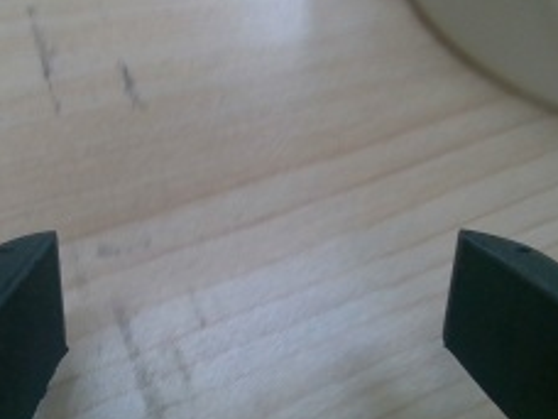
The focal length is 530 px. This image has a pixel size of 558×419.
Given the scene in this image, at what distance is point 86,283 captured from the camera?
113mm

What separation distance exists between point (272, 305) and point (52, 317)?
0.051m

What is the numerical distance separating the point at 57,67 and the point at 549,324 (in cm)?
13.1

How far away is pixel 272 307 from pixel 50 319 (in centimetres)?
5.2

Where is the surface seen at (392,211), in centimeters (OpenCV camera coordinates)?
(2.8, 0.1, 14.0)

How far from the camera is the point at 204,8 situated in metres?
0.167

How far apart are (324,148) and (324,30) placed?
1.83 inches

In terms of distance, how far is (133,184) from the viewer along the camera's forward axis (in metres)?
0.129

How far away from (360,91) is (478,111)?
0.035 meters

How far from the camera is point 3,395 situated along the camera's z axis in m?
0.066

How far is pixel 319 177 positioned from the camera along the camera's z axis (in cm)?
14.1

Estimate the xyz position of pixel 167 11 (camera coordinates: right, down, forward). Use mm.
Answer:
(-35, -61, 163)

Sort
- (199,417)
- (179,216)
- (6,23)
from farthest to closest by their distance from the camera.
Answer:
(6,23) → (179,216) → (199,417)

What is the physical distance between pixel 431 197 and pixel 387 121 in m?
0.026

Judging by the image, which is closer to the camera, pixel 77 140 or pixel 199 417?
pixel 199 417

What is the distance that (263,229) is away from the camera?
130mm

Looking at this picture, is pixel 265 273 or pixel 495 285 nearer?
pixel 495 285

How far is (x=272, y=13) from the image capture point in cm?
17.1

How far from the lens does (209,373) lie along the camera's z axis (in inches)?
4.28

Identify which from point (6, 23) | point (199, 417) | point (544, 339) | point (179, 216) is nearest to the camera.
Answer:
point (544, 339)

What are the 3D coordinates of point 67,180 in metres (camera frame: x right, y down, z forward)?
(-0.052, -0.007, 0.126)

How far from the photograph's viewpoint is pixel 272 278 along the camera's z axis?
124 mm
